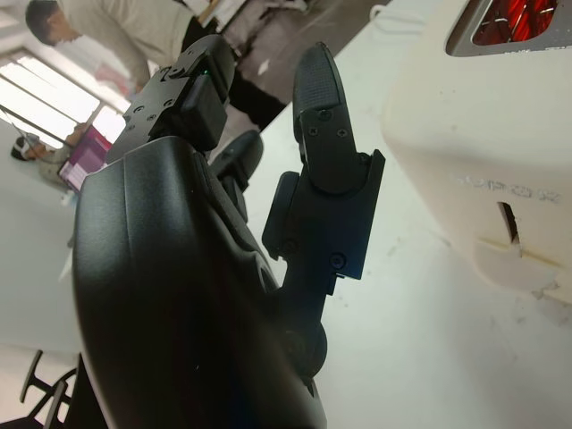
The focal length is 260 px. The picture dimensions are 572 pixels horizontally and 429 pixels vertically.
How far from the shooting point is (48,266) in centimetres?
175.7

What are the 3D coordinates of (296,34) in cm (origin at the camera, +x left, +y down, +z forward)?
(-14.6, -146.0, 223.6)

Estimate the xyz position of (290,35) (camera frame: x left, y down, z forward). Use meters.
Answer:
(-0.103, -1.492, 2.296)

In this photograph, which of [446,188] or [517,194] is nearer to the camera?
[517,194]

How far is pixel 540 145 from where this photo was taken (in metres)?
0.077

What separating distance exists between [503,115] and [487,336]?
176mm

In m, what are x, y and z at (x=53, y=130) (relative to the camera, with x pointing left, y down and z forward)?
(2.226, -0.755, 2.589)

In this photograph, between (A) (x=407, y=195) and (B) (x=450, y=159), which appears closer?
(B) (x=450, y=159)

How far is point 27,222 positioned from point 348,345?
7.802 ft

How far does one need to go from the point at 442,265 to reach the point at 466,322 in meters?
0.046

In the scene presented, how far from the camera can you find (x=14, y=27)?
2499 millimetres

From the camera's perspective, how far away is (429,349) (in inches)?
8.23

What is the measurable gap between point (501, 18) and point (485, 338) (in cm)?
20.0

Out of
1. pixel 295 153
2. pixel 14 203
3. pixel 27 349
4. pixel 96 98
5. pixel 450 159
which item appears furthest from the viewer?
pixel 96 98

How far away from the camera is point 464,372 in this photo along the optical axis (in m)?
0.189

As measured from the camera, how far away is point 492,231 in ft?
0.419

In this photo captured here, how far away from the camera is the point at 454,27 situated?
118 millimetres

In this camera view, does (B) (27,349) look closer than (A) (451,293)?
No

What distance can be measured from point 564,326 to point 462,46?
186 mm

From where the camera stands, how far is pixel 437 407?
0.190m

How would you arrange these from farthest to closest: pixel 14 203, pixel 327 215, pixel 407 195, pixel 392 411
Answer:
pixel 14 203 > pixel 407 195 > pixel 392 411 > pixel 327 215

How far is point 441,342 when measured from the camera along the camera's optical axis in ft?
0.674
